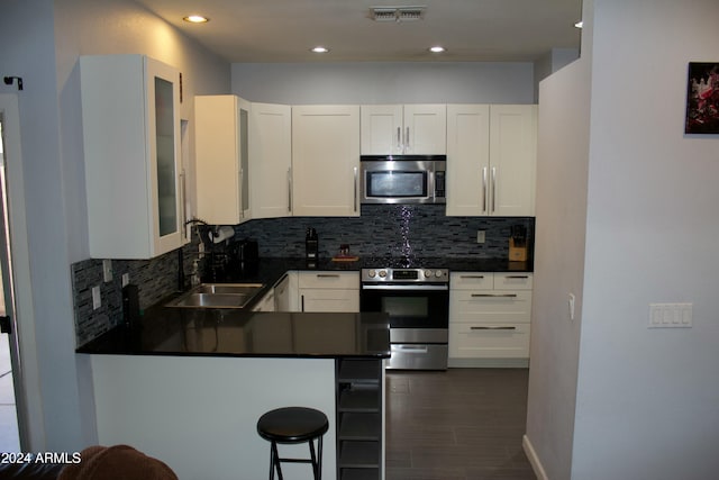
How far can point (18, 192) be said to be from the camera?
2.65m

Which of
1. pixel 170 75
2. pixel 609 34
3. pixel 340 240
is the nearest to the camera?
pixel 609 34

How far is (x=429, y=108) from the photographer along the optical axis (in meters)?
5.00

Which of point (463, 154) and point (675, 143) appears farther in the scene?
point (463, 154)

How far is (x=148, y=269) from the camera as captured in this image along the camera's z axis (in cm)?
362

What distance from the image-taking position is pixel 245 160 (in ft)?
15.3

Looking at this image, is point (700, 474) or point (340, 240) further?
point (340, 240)

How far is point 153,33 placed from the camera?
3.56 m

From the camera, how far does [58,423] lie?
9.12 ft

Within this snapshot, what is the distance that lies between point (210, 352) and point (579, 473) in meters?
1.84

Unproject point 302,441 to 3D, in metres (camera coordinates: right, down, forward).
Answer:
(-0.23, 0.82, 2.35)

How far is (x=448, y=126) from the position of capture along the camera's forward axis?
5012 millimetres

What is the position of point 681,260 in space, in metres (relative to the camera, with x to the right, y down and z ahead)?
(1.44, 0.09, 2.59)

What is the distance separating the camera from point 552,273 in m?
3.05

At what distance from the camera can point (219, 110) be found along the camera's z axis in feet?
14.2

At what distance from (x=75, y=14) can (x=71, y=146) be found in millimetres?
625

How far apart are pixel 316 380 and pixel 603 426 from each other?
4.48 feet

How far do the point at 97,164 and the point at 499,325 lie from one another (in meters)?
3.47

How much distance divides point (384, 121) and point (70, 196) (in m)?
2.94

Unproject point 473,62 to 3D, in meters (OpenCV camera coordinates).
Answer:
(1.04, -1.61, 5.27)

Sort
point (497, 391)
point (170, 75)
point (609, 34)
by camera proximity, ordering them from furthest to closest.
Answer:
point (497, 391) → point (170, 75) → point (609, 34)

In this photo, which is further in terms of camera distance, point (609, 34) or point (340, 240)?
point (340, 240)

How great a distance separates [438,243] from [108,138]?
341 cm
